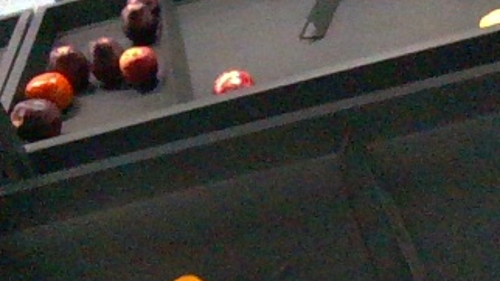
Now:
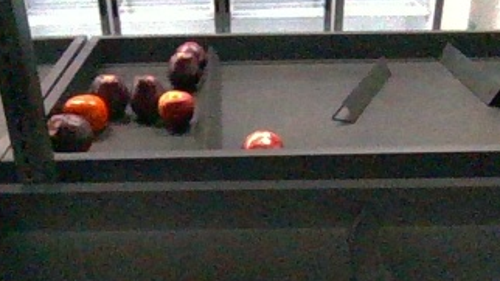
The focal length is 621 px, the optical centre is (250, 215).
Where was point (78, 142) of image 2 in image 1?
[47, 126]
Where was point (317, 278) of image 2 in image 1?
[315, 214]
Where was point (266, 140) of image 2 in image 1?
[235, 79]
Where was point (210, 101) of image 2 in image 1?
[172, 49]
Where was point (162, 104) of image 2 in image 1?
[123, 65]
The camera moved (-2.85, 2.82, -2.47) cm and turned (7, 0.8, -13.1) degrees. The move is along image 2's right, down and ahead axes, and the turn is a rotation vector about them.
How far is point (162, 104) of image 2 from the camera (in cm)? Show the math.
In image 1: (123, 65)
Lens distortion: small
Corrected for the turn = (123, 65) rotated by (-7, -0.8, 13.1) degrees = (145, 117)
Parallax in x = 145 − 162 = -17 px
Pixels from centre = 145 − 250 = -105 px
Depth = (focal length × move right − pixels from centre × move ahead) ÷ parallax = (621 × (-2.85) − (-105) × (-2.47)) ÷ (-17) = (-1769.85 − 259.35) ÷ (-17) = -2029.2 ÷ (-17) = 119.4 cm
